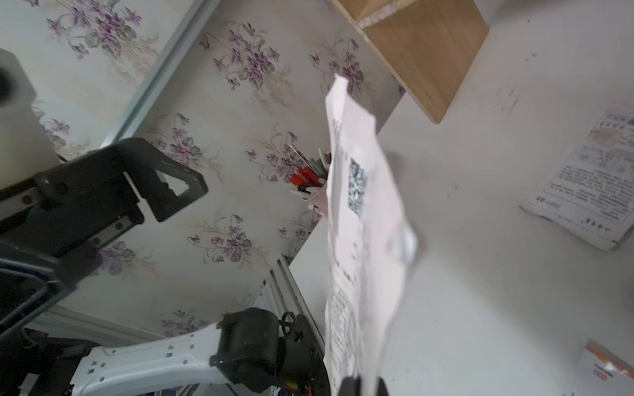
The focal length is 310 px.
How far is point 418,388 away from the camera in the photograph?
333mm

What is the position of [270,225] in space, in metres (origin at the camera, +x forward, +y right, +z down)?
(0.753, -0.103, 0.063)

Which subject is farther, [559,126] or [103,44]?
[103,44]

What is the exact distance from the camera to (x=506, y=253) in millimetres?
328

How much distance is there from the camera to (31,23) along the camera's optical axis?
54.7 centimetres

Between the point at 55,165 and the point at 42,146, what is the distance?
0.014 meters

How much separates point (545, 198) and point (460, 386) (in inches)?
8.41

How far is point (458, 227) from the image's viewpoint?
39.7 cm

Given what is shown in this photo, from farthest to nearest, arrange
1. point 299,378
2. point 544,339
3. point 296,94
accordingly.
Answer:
point 296,94
point 299,378
point 544,339

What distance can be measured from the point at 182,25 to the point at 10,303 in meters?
0.503

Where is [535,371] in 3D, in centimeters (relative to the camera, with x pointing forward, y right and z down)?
(25.3, 19.8, 14.7)

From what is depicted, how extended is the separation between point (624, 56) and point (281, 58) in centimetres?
55.3

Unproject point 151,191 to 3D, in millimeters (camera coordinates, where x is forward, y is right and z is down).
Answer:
(277, -133, -4)

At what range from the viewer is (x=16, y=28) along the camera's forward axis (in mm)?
543

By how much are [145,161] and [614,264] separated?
0.405 metres

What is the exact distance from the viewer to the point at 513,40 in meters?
0.497

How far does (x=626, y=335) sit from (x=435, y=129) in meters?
0.390

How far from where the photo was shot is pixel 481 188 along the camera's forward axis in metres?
0.400

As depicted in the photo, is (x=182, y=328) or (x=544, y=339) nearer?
(x=544, y=339)

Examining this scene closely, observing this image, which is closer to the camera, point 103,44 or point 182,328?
point 103,44

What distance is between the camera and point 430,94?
0.518 meters

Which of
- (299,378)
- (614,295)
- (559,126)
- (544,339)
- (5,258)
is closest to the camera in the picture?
(5,258)

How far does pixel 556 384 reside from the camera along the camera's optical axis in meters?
0.237
